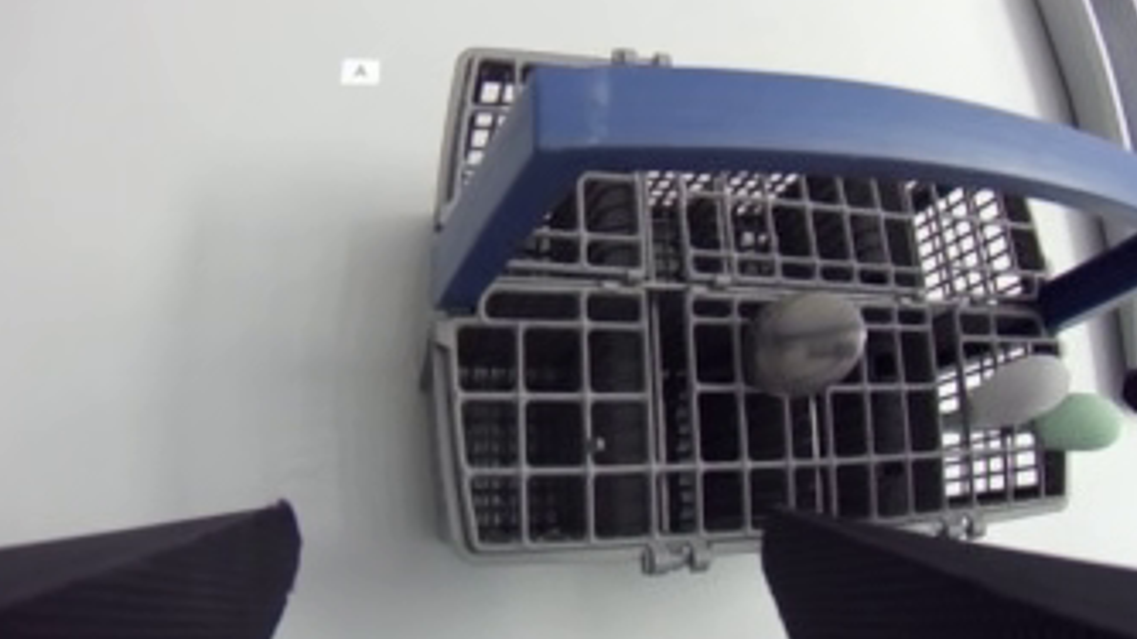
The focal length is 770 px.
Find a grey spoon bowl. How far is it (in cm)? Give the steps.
Position in the image: (810, 340)
Edge pixels: (807, 292), (807, 394)
Size in pixels = 394 - 292 = 102 px
Physical size ≈ 2.8 cm
Depth = focal length × physical size / size in pixels = 770 × 2.8 / 102 = 21.1 cm
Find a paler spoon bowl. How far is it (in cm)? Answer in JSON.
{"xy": [1043, 398], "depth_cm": 19.9}
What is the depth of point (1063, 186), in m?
0.129
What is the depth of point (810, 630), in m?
0.094
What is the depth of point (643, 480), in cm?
20.0
